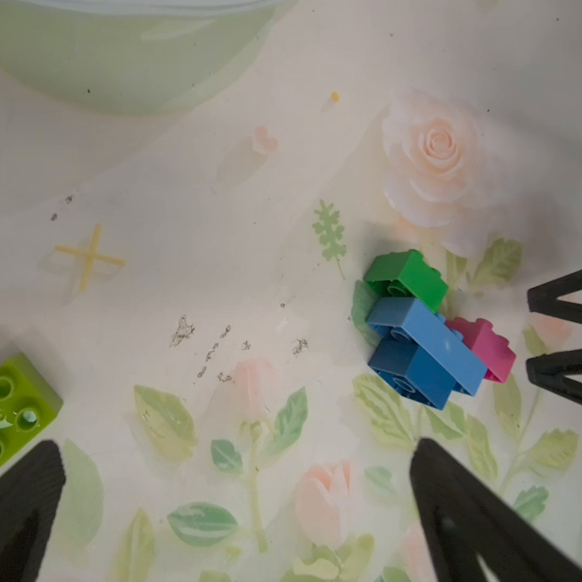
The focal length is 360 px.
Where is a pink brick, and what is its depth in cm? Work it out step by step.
Pixel: (487, 344)
Edge pixels: (468, 321), (508, 374)
Apparent size = √((508 − 468)² + (374 − 321)²) = 66 px
Real size ≈ 3.9 cm
Distance = focal length × real size / apparent size = 360 × 3.9 / 66 = 21.3 cm
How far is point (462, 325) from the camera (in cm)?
22.9
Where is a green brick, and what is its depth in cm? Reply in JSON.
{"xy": [400, 274], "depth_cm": 21.2}
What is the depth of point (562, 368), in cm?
19.8
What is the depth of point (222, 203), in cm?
21.2
